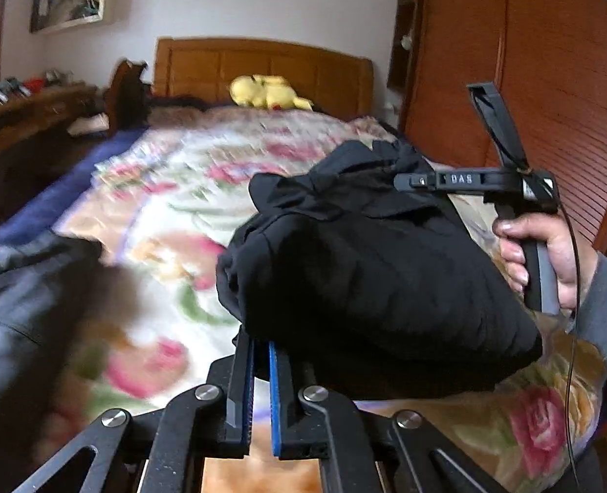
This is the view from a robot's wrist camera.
Q: Say the depth of the floral blanket @ x=153, y=225. Measure in centimeters.
A: 45.7 centimeters from the camera.
